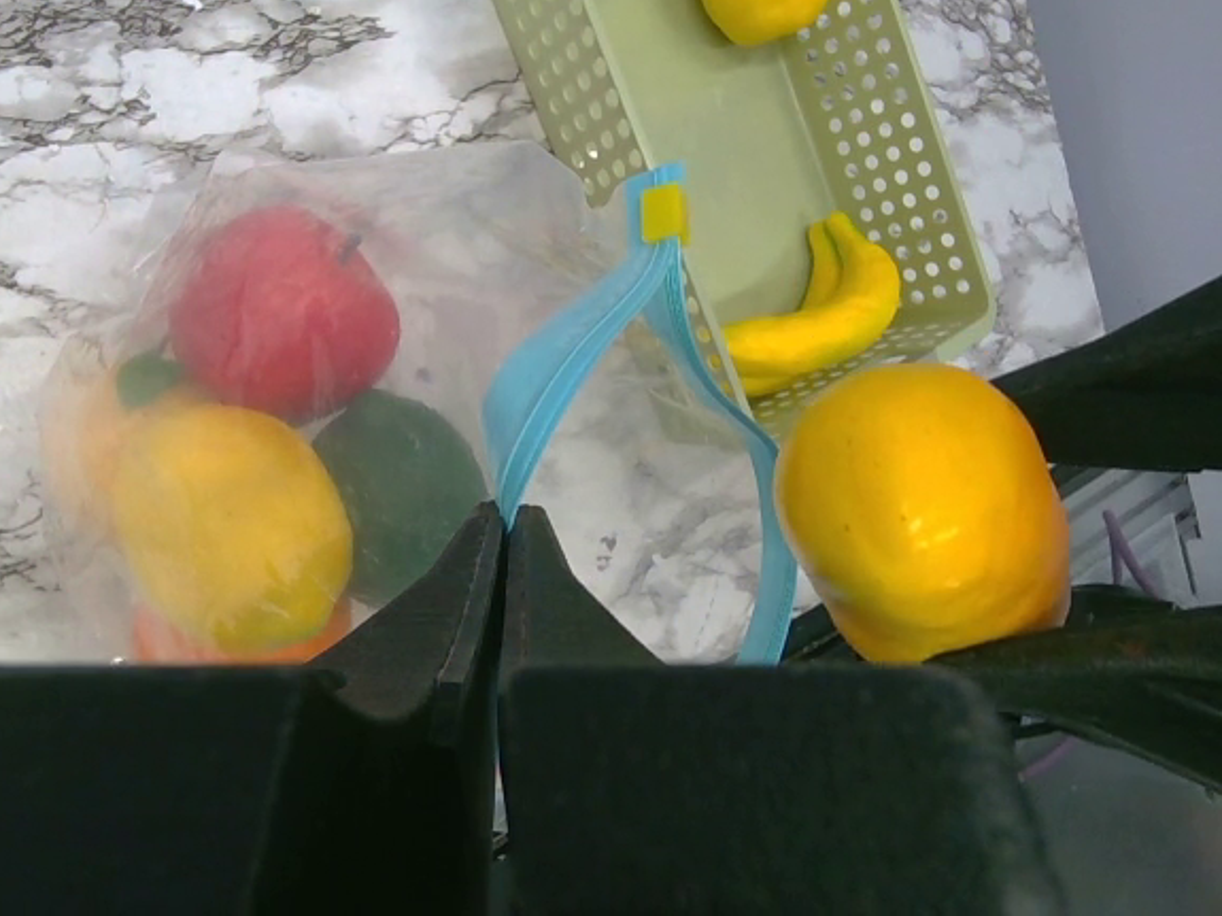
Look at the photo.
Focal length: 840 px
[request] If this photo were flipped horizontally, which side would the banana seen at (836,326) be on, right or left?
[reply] left
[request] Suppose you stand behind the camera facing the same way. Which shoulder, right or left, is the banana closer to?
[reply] right
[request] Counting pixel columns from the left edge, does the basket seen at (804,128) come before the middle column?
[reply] no
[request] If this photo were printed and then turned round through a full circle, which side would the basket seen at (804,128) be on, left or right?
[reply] right
